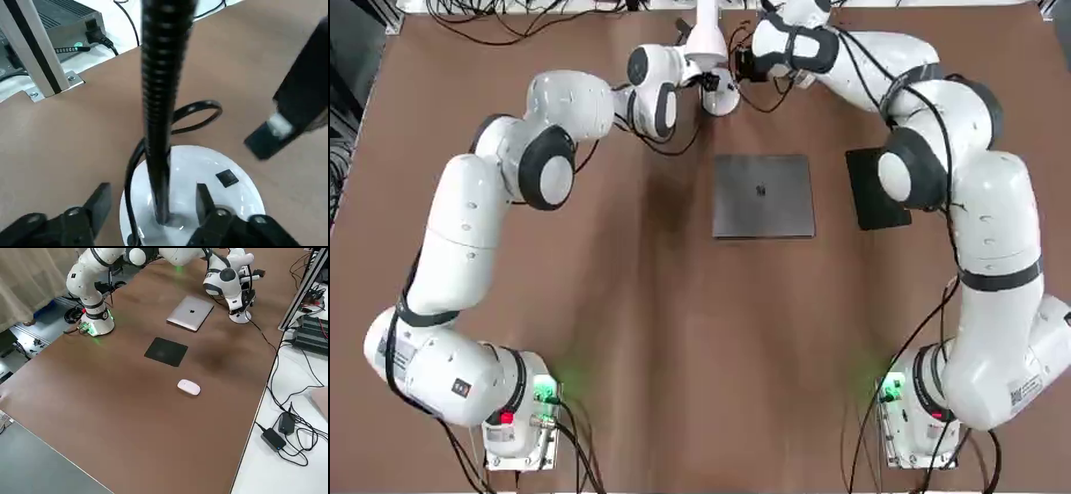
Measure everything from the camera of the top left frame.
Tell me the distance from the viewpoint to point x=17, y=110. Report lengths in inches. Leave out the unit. 11.4
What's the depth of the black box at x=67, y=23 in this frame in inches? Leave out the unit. 14.4
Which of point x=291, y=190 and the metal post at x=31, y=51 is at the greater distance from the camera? metal post at x=31, y=51
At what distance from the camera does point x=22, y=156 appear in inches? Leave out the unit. 9.5
